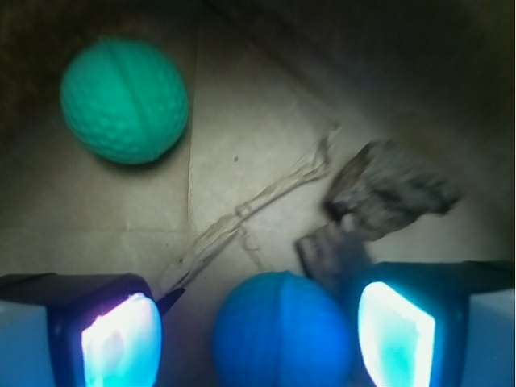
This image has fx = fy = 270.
Tell me how far into the scene the green ball located at (124, 101) sits, measured from the camera. In cm, please. Answer: 7.4 cm
Tell me how far into the scene the blue ball located at (281, 333) sits, measured from the camera. In cm, please. Answer: 6.4 cm
How far apart are the green ball located at (124, 101) and the blue ball located at (281, 333) in real space, point to point in cm? Answer: 7.5 cm
What's the grasp width for the green ball located at (124, 101) in cm? Answer: 3.8 cm
